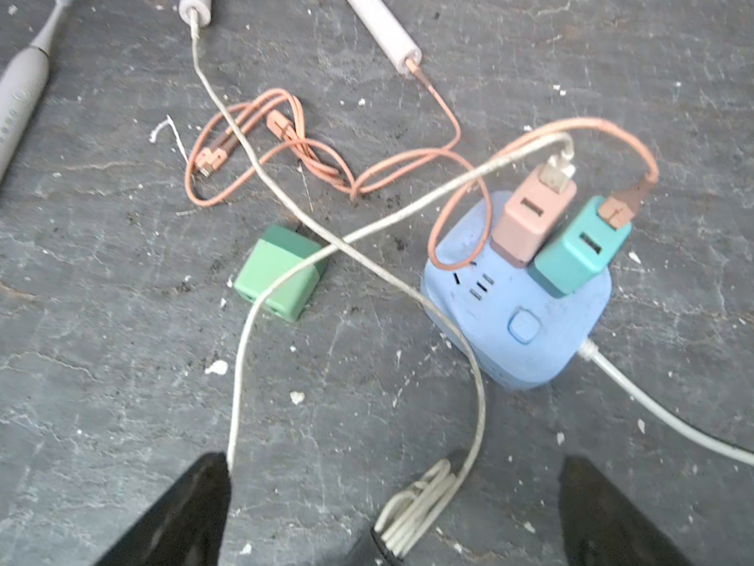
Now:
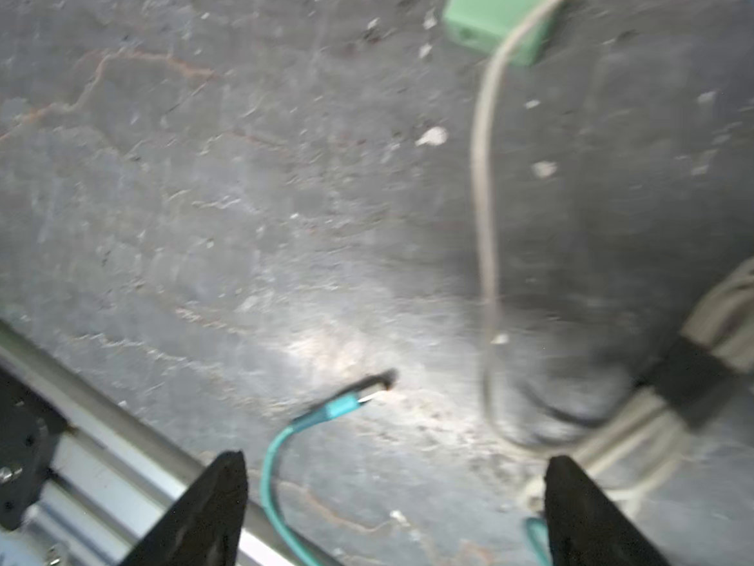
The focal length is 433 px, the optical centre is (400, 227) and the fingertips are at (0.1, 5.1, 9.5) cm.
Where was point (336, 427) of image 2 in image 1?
out of view
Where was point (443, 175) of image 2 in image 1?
[220, 398]
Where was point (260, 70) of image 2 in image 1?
[83, 301]
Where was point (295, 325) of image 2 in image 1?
[47, 550]
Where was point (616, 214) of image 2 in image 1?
[342, 435]
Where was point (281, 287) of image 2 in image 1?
[44, 507]
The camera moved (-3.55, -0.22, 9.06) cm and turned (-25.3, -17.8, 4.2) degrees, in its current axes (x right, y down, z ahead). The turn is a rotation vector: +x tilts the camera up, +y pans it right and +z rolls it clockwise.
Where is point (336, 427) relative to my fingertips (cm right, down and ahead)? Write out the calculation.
In image 1: out of view, so can't triangulate
Depth ≈ 20.7 cm
Right of the camera ≈ -3.0 cm
Down from the camera ≈ 8.9 cm
Offset = (right, down, depth) − fingertips = (-3.0, 8.9, 20.7) − (0.1, 5.1, 9.5) = (-3.1, 3.8, 11.2) cm
Is that point where the fingertips would close? no
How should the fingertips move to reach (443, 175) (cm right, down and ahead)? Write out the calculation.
In image 1: (220, 398)
Lens distortion: small
Without the rotation = (220, 398) rotated by (25.3, 17.8, -4.2) degrees = (377, 199)
Shift in x = 377 − 443 = -66 px
Pixels from centre = 377 − 400 = -23 px
Depth = (focal length × move right − pixels from centre × move ahead) ÷ shift = (433 × (-3.55) − (-23) × 9.06) ÷ (-66) = (-1537.15 − (-208.38)) ÷ (-66) = -1328.77 ÷ (-66) = 20.1 cm
Right of the camera = (x − centre x) × depth ÷ focal length = (443 − 400) × 20.1 ÷ 433 = 2.0 cm
Down from the camera = (y − centre y) × depth ÷ focal length = (175 − 227) × 20.1 ÷ 433 = -2.4 cm
Offset = (right, down, depth) − fingertips = (2.0, -2.4, 20.1) − (0.1, 5.1, 9.5) = (1.9, -7.5, 10.6) cm
Is that point where the fingertips would close? no
